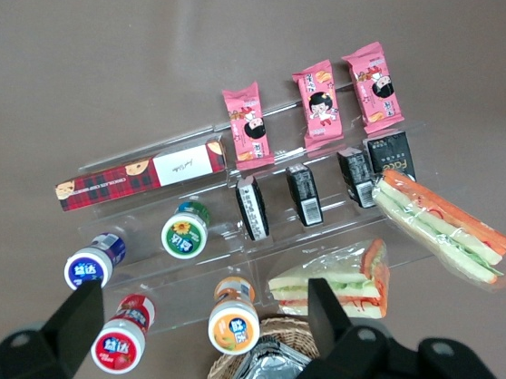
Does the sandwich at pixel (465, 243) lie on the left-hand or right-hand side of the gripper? right
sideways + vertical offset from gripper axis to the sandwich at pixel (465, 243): 0.245 m to the right, then 0.054 m down
